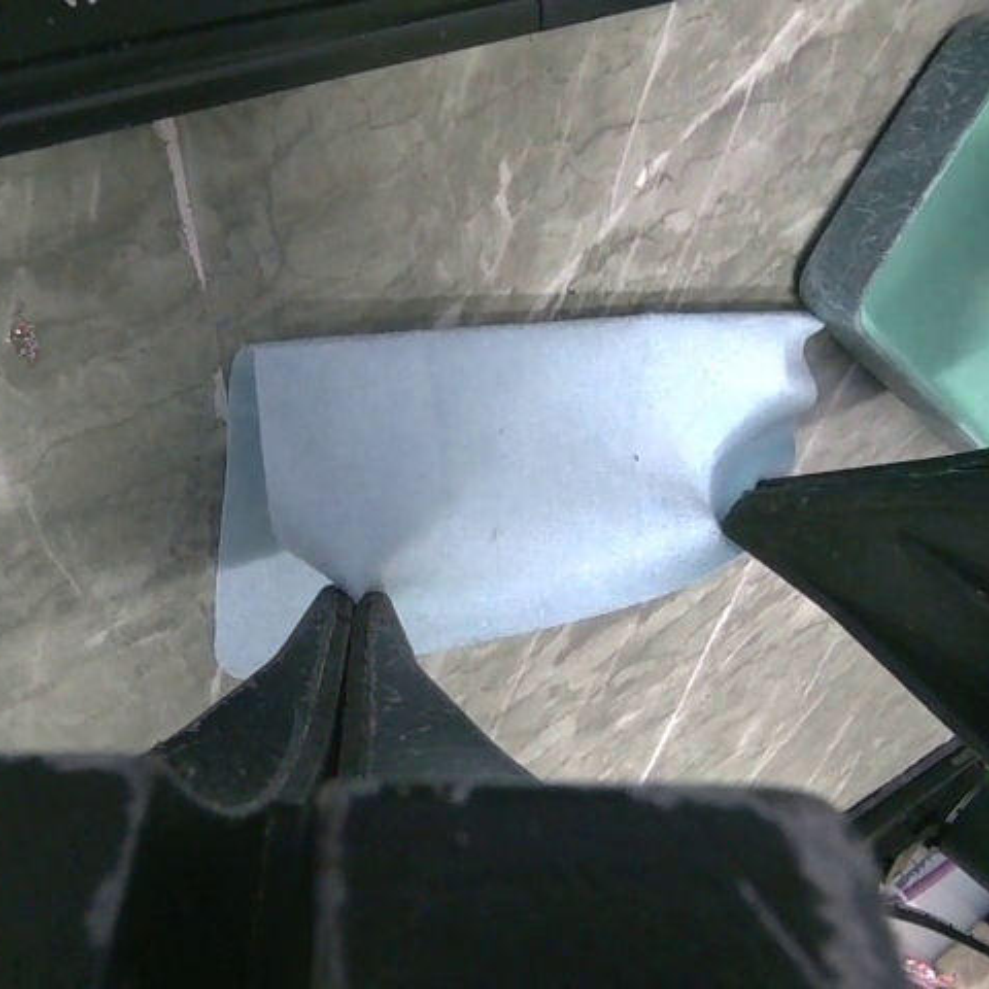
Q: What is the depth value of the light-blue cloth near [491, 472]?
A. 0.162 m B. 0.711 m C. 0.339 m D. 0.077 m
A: A
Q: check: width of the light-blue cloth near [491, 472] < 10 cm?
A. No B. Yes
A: B
